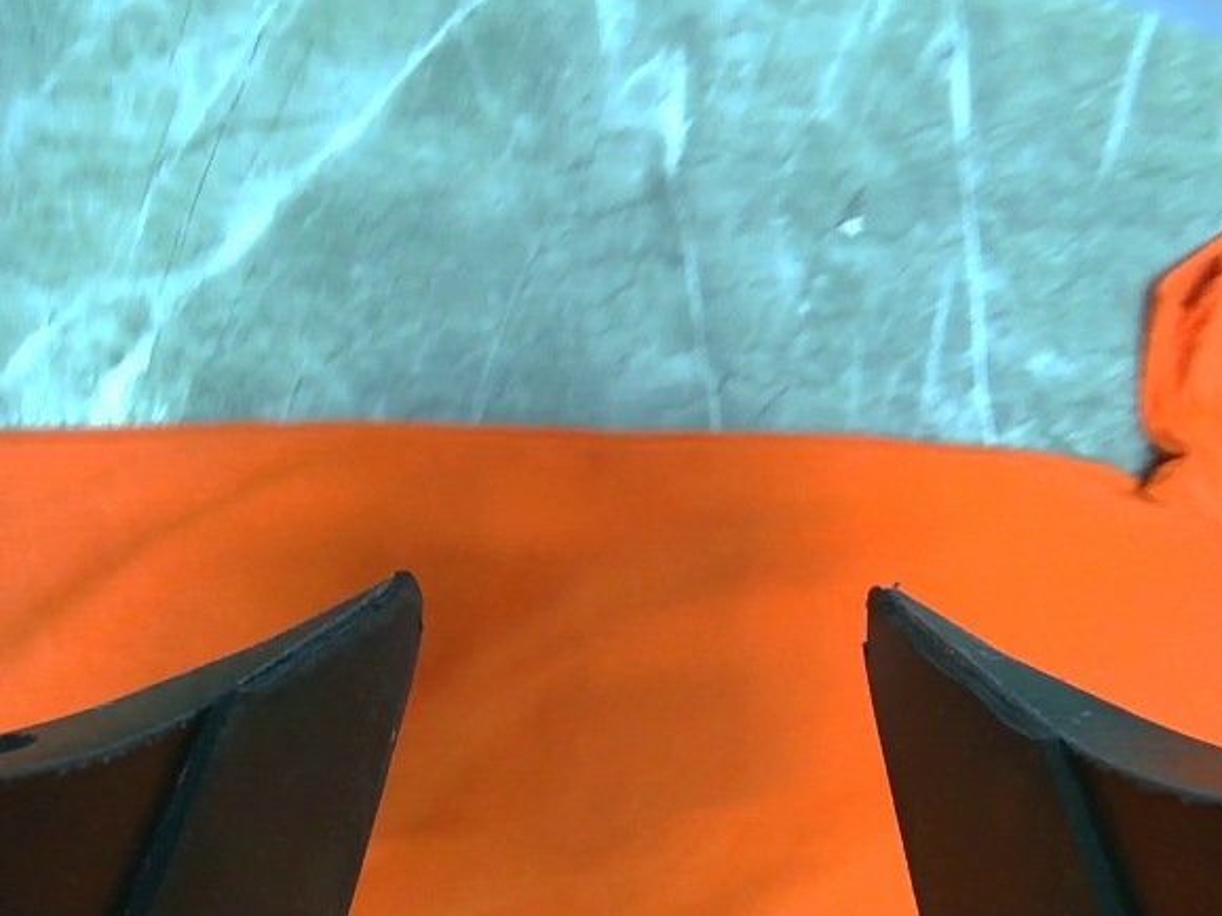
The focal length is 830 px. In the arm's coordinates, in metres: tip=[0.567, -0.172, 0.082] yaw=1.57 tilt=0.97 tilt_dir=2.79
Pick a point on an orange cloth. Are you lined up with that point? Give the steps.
Orange cloth: at (640, 805)
Where the gripper would land if it went straight down: (544, 575)
Gap right in the picture ≈ 0.026 m
Gap up in the picture ≈ -0.061 m
Picture right, in the arm's axes = (cos(yaw), sin(yaw)) = (cos(1.57), sin(1.57)) = (0.001, 1.000)
Picture up, in the arm's axes = (-sin(yaw), cos(yaw)) = (-1.000, 0.001)
Move = gap right × picture right + gap up × picture up = 0.026 × (0.001, 1.000) + (-0.061) × (-1.000, 0.001) = (0.061, 0.026) m
Target = tip + move = (0.567, -0.172) + (0.061, 0.026) = (0.628, -0.146) m
Length of the move = √(0.061² + 0.026²) = 0.066 m
Lined up (within 0.02 m)? 0.066 ≥ 0.02, so no
